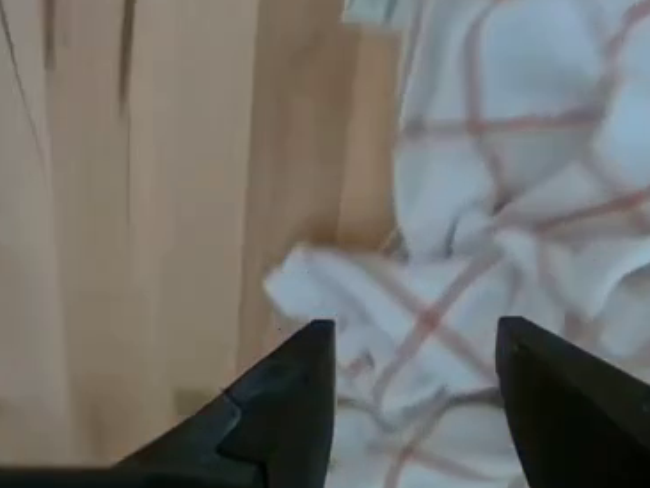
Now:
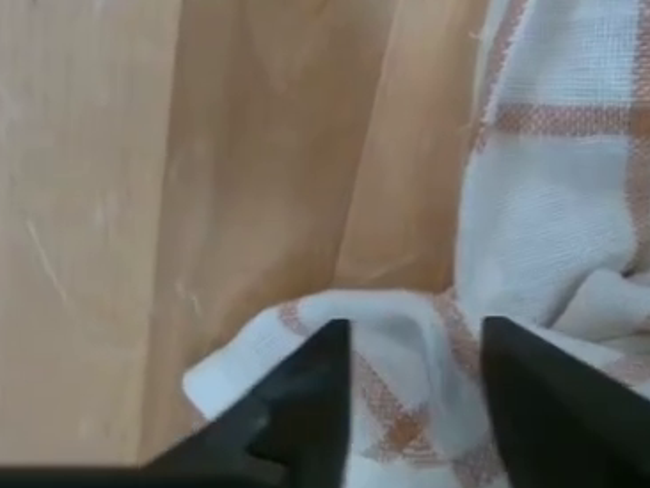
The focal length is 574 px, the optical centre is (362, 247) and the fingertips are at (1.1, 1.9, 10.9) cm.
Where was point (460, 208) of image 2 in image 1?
[394, 182]
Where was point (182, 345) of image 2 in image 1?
[261, 262]
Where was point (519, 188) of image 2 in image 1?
[424, 167]
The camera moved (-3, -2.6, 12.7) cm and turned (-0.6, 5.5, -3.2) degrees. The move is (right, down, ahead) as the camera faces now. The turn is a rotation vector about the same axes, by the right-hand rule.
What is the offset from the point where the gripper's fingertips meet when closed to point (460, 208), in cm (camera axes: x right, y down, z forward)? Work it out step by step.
Same point in image 1: (394, 182)
Lens distortion: small
Without the rotation = (394, 182) rotated by (0.6, -5.5, 3.2) degrees = (343, 176)
Disparity in x = 343 - 460 = -117 px
Pixels from centre = 343 - 362 = -19 px
Depth = (focal length * move right - pixels from centre * move ahead) / disparity = (574 * (-3) - (-19) * 12.7) / (-117) = (-1722 - (-241.3)) / (-117) = -1480.7 / (-117) = 12.7 cm
Right of the camera = (x - centre x) * depth / focal length = (460 - 362) * 12.7 / 574 = 2.2 cm
Down from the camera = (y - centre y) * depth / focal length = (208 - 247) * 12.7 / 574 = -0.9 cm
Offset = (right, down, depth) - fingertips = (2.2, -0.9, 12.7) - (1.1, 1.9, 10.9) = (1.1, -2.8, 1.8) cm
Between the fingers? no
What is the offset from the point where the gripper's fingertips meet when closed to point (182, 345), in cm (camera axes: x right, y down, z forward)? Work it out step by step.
Same point in image 1: (261, 262)
Lens distortion: small
Without the rotation = (261, 262) rotated by (0.6, -5.5, 3.2) degrees = (203, 249)
Disparity in y = 249 - 345 = -96 px
Pixels from centre = 249 - 247 = 2 px
Depth = (focal length * move down - pixels from centre * move ahead) / disparity = (574 * (-2.6) - 2 * 12.7) / (-96) = (-1492.4 - 25.4) / (-96) = -1517.8 / (-96) = 15.8 cm
Right of the camera = (x - centre x) * depth / focal length = (182 - 362) * 15.8 / 574 = -5.0 cm
Down from the camera = (y - centre y) * depth / focal length = (345 - 247) * 15.8 / 574 = 2.7 cm
Offset = (right, down, depth) - fingertips = (-5.0, 2.7, 15.8) - (1.1, 1.9, 10.9) = (-6.1, 0.8, 4.9) cm
Between the fingers? no
